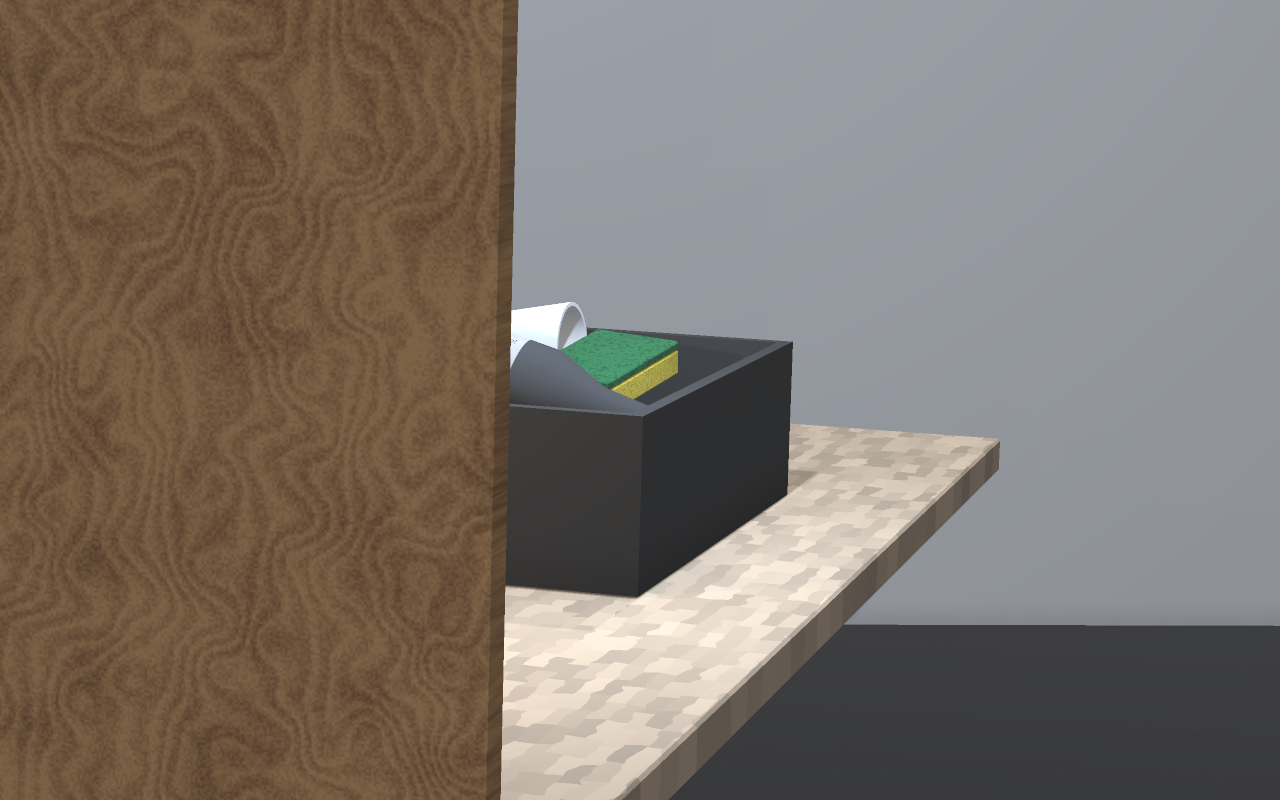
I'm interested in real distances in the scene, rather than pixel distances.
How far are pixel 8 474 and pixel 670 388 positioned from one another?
3.602ft

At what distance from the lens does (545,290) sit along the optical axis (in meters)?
5.409

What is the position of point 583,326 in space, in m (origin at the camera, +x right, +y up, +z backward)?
(-0.044, 0.057, -2.405)

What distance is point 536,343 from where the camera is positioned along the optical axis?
221.5 cm

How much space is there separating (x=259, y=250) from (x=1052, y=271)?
4279 mm

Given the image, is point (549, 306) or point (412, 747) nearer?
point (412, 747)

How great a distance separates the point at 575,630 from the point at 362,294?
2.176ft

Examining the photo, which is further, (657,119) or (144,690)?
(657,119)

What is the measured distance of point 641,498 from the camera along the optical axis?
2032 mm

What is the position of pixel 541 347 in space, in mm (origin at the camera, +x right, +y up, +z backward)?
(-70, 37, -2210)

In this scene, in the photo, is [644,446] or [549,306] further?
[549,306]

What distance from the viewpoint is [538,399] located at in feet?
7.192

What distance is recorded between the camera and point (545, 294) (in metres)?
5.410

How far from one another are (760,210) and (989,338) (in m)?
0.472

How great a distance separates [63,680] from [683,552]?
81.6 centimetres

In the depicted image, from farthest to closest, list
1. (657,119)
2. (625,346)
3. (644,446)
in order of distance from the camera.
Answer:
(657,119) > (625,346) > (644,446)

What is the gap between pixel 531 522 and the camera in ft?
6.741

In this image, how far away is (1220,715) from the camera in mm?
4995

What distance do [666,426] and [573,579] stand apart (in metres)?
0.121

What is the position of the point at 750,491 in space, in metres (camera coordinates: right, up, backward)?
(0.082, -0.068, -2.307)

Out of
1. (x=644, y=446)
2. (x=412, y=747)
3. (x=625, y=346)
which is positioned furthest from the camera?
(x=625, y=346)

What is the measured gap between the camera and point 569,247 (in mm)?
5402

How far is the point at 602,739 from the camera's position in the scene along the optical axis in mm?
1689
